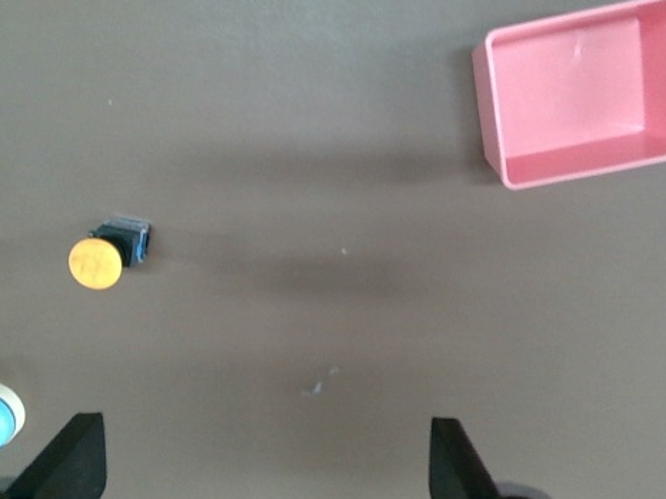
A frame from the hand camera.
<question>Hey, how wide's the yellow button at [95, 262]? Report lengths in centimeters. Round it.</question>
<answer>4 cm</answer>
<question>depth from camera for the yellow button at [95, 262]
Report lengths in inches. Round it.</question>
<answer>16 in</answer>
